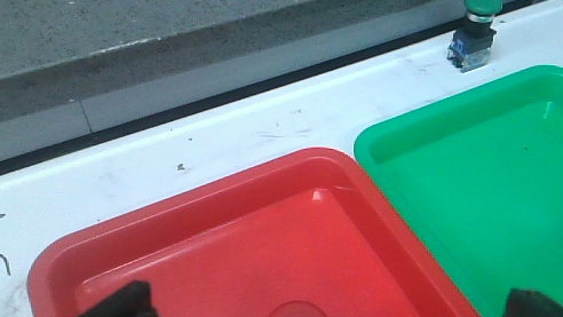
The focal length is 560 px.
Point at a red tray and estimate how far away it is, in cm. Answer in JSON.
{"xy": [299, 227], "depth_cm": 46.0}
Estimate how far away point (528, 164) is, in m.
0.513
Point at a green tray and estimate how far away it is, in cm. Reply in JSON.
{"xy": [525, 179], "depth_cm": 50.1}
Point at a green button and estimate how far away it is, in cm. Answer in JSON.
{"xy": [480, 1], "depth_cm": 57.6}
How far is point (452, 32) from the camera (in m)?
0.651
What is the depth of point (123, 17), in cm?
47.6
